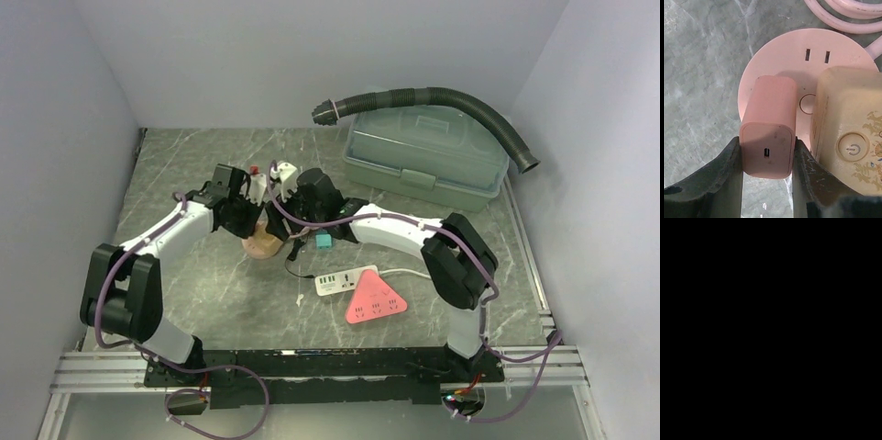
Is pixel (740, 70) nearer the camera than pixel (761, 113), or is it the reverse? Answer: pixel (761, 113)
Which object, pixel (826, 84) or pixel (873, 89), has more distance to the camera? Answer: pixel (826, 84)
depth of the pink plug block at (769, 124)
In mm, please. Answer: 122
